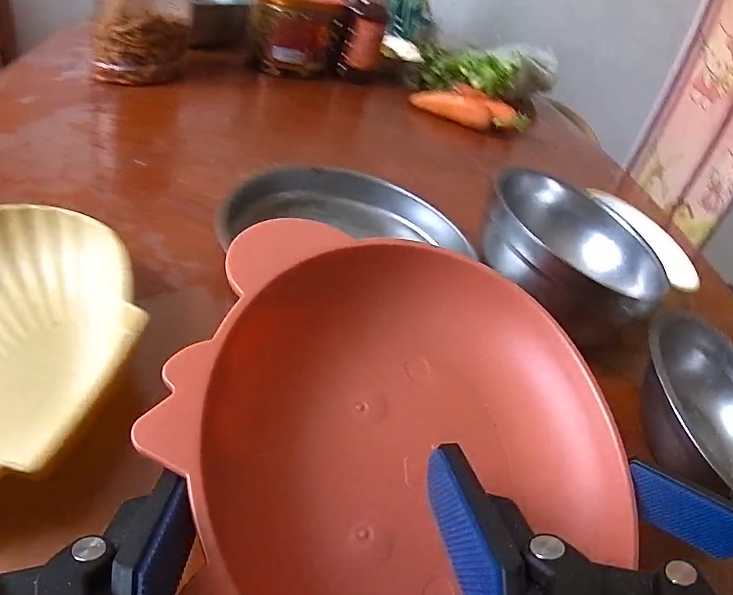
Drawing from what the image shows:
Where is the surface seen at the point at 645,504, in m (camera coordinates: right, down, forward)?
(0.097, 0.068, 0.133)

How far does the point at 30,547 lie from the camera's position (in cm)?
11.0

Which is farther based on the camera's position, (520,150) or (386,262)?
(520,150)

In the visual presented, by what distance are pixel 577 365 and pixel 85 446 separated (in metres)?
0.180

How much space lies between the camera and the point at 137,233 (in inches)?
9.25

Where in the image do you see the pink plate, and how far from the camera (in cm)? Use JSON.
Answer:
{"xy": [405, 408], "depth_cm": 15.7}

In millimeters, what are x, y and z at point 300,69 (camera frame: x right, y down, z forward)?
(-68, -254, 487)

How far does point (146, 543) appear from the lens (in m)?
0.073

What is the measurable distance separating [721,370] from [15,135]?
54.2 cm

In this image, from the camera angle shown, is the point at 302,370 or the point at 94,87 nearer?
the point at 302,370

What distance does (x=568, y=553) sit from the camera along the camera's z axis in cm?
7.4

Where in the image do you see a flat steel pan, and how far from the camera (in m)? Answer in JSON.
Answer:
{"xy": [327, 205], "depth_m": 0.293}

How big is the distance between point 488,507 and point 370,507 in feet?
0.159

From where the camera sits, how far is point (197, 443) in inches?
3.98

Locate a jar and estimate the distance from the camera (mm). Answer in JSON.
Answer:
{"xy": [142, 17], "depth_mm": 347}

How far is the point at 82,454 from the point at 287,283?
0.315 feet

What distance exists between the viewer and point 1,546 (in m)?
0.106

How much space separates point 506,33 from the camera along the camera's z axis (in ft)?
4.094

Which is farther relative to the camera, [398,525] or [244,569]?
[398,525]

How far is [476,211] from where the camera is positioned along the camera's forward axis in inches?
14.24

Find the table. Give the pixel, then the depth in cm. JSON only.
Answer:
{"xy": [91, 127], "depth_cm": 31.2}
